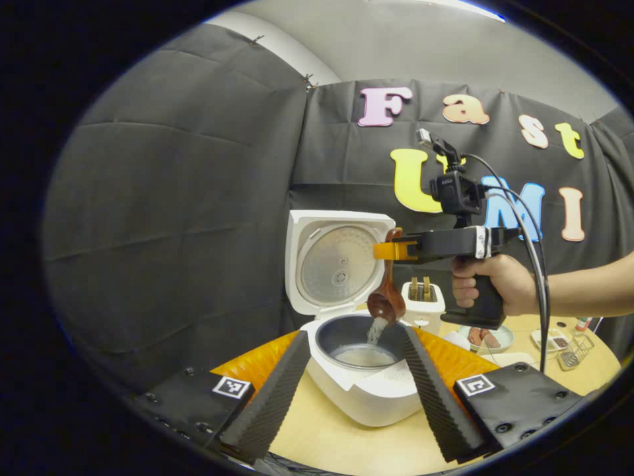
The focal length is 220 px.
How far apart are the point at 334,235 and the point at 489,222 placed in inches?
30.84

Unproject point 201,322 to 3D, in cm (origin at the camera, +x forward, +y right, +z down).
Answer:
(70.8, -49.4, 37.8)

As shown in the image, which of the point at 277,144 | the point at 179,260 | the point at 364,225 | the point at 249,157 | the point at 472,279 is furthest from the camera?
the point at 277,144

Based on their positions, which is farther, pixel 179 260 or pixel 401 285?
pixel 401 285

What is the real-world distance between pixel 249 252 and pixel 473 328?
3.217ft

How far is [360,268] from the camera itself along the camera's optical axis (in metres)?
0.495

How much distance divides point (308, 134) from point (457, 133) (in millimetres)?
812

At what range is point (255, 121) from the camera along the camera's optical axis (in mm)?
831

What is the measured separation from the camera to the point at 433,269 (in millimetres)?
825

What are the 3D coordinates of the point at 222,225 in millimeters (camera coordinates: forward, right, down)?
(798, -387, -59)

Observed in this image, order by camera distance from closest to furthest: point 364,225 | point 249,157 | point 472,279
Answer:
point 472,279
point 364,225
point 249,157

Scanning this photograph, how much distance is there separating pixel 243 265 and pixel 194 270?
235mm

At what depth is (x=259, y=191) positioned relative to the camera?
0.929 m

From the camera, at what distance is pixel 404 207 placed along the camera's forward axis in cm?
88.2

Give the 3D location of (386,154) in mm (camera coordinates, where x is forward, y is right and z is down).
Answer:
(914, 325, -470)

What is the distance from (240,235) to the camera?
87.2 cm

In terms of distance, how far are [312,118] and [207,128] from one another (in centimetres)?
66.3

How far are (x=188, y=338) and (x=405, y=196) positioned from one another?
3.862 feet

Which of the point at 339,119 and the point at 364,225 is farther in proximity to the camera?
the point at 339,119

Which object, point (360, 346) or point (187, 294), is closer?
point (360, 346)

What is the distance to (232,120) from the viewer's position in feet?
2.412

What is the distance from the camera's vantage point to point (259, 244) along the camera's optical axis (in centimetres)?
95.7

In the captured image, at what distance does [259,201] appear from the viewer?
0.939 metres
